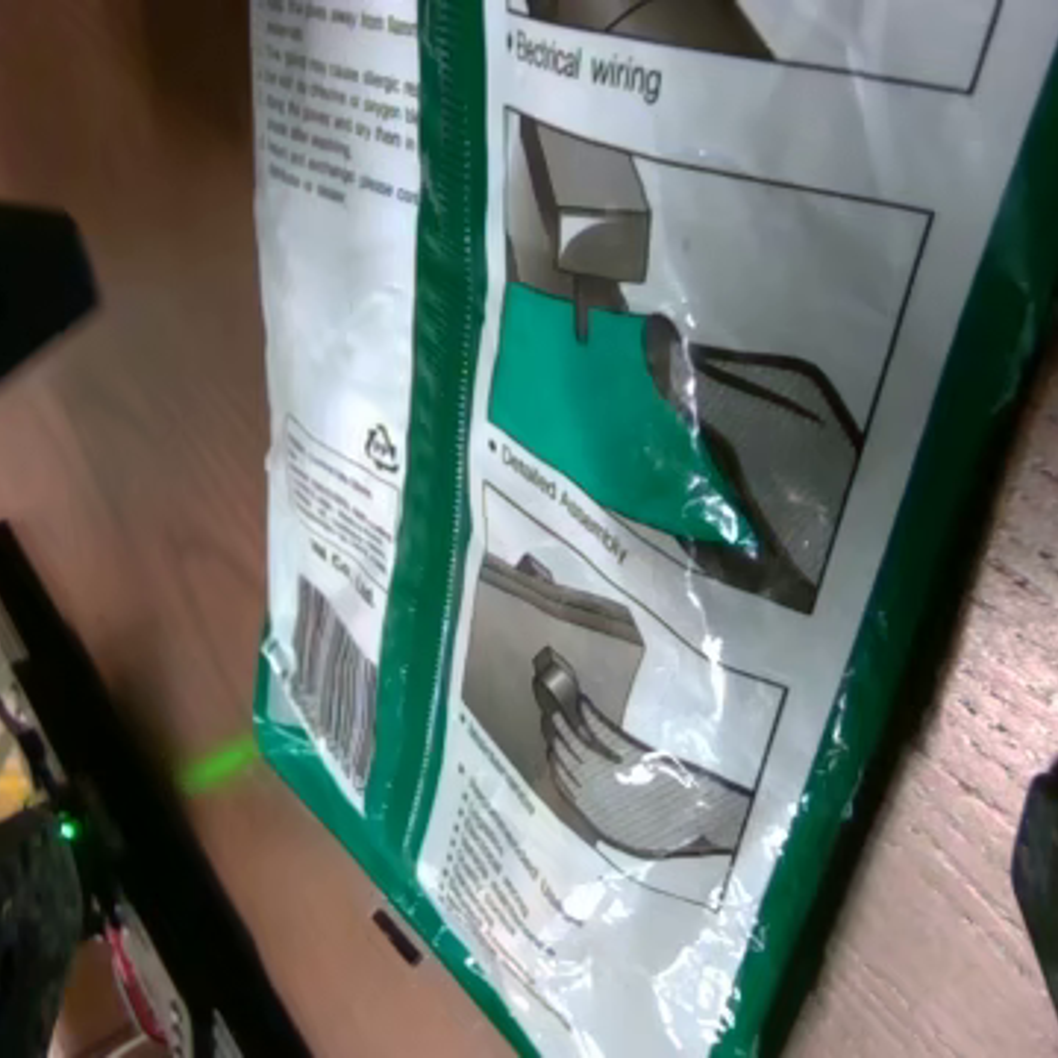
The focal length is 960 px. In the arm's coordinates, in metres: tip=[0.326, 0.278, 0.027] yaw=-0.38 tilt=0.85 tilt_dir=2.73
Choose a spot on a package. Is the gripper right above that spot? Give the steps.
Package: pixel (648, 362)
Spot straight below the gripper: (692, 770)
Error right in the picture ~ -0.010 m
Error up in the picture ~ 0.047 m
Picture right, in the arm's axes = (cos(yaw), sin(yaw)) = (cos(-0.38), sin(-0.38)) = (0.929, -0.371)
Picture up, in the arm's axes = (-sin(yaw), cos(yaw)) = (0.371, 0.929)
Move = error right * picture right + error up * picture up = -0.010 * (0.929, -0.371) + 0.047 * (0.371, 0.929) = (0.008, 0.047) m
Goal = tip + move = (0.326, 0.278) + (0.008, 0.047) = (0.334, 0.325) m
Distance to move = sqrt(0.008**2 + 0.047**2) = 0.048 m
Lined up (within 0.02 m)? 0.048 >= 0.02, so no
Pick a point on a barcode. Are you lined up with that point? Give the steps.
Barcode: pixel (336, 677)
Spot straight below the gripper: (692, 770)
Error right in the picture ~ -0.085 m
Error up in the picture ~ -0.028 m (as if seen from straight overhead; perspective puts the point's pixel above the landing spot)
Picture right, in the arm's axes = (cos(yaw), sin(yaw)) = (cos(-0.38), sin(-0.38)) = (0.929, -0.371)
Picture up, in the arm's axes = (-sin(yaw), cos(yaw)) = (0.371, 0.929)
Move = error right * picture right + error up * picture up = -0.085 * (0.929, -0.371) + (-0.028) * (0.371, 0.929) = (-0.089, 0.006) m
Goal = tip + move = (0.326, 0.278) + (-0.089, 0.006) = (0.237, 0.284) m
Distance to move = sqrt((-0.089)**2 + 0.006**2) = 0.089 m
Lined up (within 0.02 m)? 0.089 >= 0.02, so no
